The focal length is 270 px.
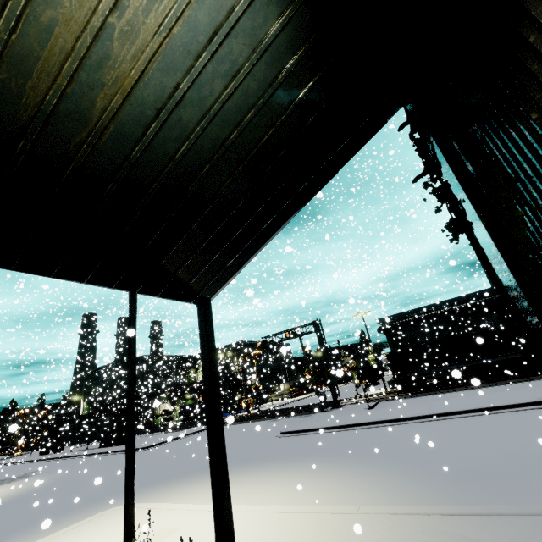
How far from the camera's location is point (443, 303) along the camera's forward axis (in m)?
43.5

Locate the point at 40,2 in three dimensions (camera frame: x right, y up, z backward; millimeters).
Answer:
(-2037, 2374, -2393)

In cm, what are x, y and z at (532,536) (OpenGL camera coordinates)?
(429, -436, -445)

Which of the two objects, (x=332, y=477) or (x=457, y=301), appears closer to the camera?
(x=332, y=477)

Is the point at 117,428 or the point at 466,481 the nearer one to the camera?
the point at 466,481

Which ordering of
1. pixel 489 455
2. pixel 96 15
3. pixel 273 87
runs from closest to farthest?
pixel 96 15
pixel 273 87
pixel 489 455

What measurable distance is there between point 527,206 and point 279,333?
3043 centimetres

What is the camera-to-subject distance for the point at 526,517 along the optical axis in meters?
4.96

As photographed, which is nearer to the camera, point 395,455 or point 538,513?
point 538,513

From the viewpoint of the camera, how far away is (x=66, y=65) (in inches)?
108

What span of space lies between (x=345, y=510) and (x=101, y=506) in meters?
11.4

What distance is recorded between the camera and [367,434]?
48.5 ft

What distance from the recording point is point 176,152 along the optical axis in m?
3.90

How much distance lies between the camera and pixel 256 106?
399 centimetres

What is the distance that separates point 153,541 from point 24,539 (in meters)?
6.93

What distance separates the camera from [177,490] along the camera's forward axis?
11680 mm

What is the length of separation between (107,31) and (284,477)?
43.7 ft

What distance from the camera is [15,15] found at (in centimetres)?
238

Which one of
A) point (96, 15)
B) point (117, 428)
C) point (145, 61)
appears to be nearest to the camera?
point (96, 15)

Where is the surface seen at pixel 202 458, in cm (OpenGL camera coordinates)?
(-434, -1195, -1727)

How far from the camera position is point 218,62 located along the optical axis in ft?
11.0

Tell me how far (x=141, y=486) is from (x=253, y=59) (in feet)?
59.0

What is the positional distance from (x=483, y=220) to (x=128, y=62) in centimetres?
485
